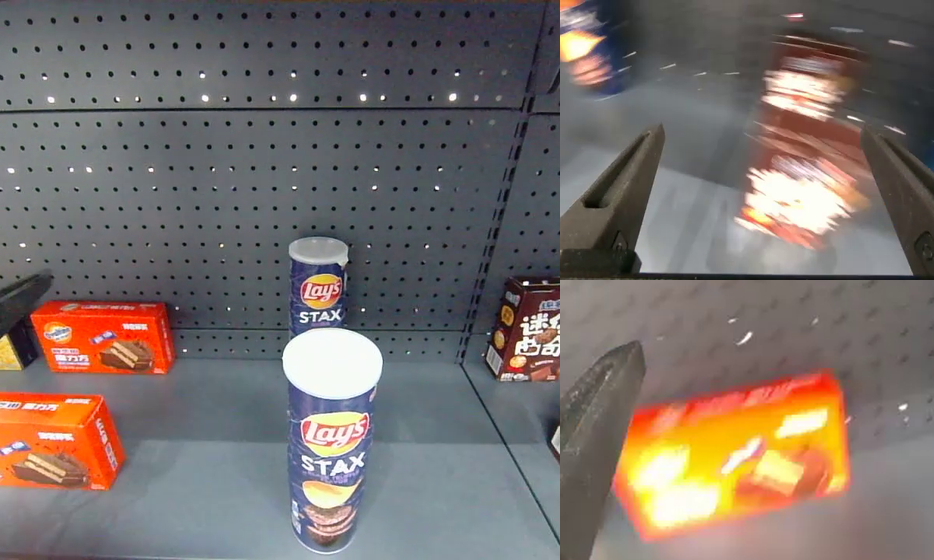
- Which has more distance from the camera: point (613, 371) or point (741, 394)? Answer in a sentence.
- Out of point (741, 394) and point (613, 371), the one further from the camera is point (741, 394).
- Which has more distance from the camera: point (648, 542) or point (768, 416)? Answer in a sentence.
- Out of point (768, 416) and point (648, 542), the one further from the camera is point (648, 542).
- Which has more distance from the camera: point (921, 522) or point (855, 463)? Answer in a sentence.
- Out of point (855, 463) and point (921, 522), the one further from the camera is point (855, 463).
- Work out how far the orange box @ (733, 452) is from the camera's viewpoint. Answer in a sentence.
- The picture puts the orange box @ (733, 452) at a depth of 37.5 centimetres.
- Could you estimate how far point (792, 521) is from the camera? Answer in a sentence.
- Looking through the camera, point (792, 521) is about 40.4 centimetres away.
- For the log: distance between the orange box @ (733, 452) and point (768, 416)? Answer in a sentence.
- The vector from the orange box @ (733, 452) to point (768, 416) has a length of 4.0 centimetres.
